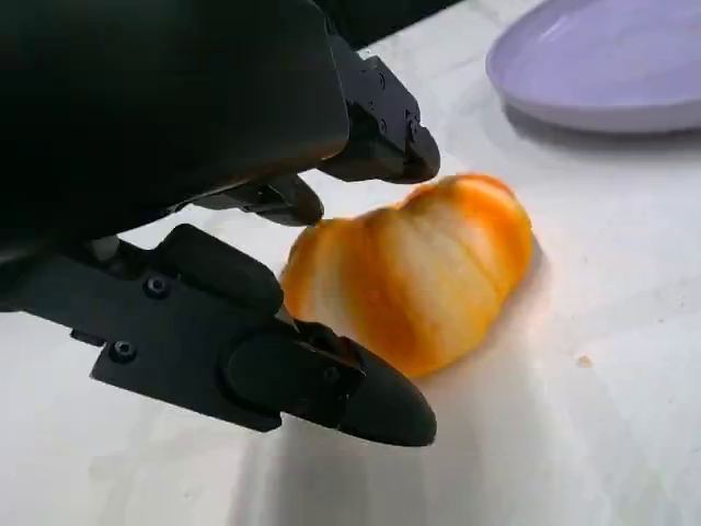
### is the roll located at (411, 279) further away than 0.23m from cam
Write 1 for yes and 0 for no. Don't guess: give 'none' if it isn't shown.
0

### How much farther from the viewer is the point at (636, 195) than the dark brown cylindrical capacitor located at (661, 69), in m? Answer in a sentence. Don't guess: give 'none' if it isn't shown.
none

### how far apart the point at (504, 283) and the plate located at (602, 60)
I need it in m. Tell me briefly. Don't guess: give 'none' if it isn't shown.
Somewhere around 0.198m.

